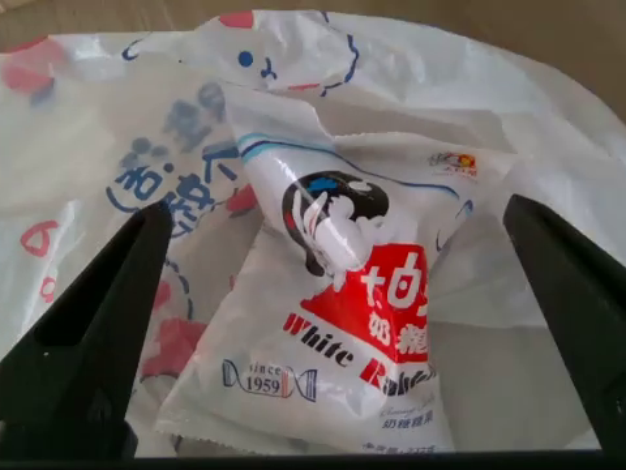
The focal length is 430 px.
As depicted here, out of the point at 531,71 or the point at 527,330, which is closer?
the point at 531,71

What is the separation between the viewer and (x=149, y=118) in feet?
0.611

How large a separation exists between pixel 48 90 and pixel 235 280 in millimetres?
124

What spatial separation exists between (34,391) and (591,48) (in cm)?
38.4

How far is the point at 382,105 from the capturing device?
16.8cm

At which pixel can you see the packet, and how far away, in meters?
(342,325), 0.180 meters

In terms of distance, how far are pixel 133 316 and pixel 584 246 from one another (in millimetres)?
99

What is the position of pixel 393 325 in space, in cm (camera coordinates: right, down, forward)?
(2.8, 3.2, 15.3)

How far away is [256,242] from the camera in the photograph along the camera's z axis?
0.235 meters

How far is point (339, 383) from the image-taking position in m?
0.166

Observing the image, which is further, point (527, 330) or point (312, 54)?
point (527, 330)

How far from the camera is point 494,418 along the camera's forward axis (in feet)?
0.666

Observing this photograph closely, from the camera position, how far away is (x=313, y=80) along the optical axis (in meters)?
0.163

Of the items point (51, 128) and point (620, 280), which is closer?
point (620, 280)

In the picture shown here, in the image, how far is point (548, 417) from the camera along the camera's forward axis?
0.199 m

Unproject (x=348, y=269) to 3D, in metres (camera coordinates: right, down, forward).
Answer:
(0.013, 0.013, 0.166)

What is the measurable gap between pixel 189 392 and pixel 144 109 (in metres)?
0.129

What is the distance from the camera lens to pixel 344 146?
17.7 centimetres
